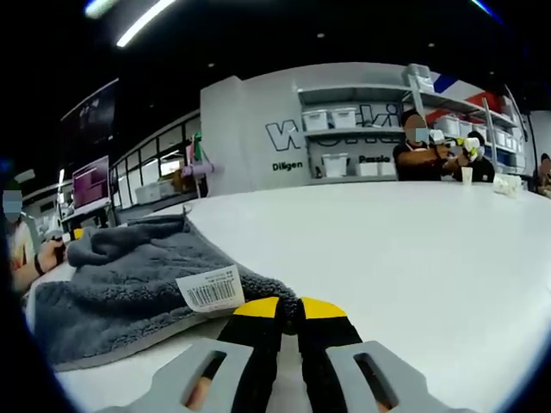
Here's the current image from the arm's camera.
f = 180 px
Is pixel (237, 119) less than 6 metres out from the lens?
Yes
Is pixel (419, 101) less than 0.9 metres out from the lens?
No
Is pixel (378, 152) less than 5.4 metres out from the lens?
Yes
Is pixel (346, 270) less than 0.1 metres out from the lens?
No
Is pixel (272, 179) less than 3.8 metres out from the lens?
Yes
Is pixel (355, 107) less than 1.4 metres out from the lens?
No
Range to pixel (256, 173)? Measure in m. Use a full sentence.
Measured from the camera, pixel (256, 173) is 2.8 metres away.
